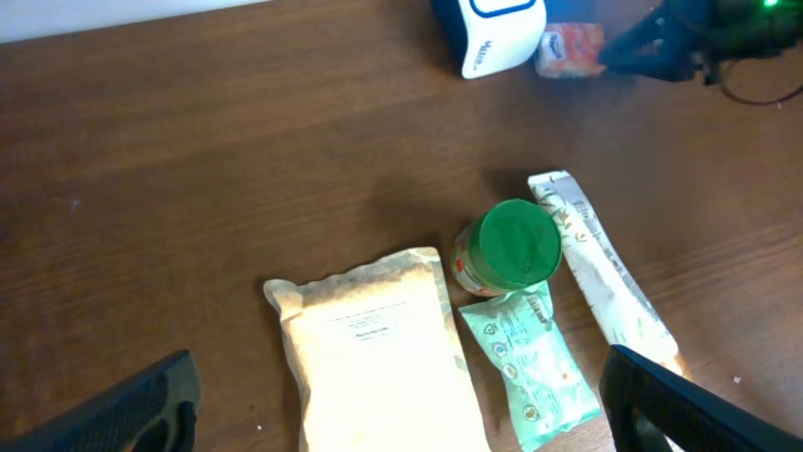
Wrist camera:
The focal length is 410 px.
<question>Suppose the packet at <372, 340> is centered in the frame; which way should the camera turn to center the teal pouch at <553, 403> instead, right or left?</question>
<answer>right</answer>
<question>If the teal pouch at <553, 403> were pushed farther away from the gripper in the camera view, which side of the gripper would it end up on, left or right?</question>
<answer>right</answer>
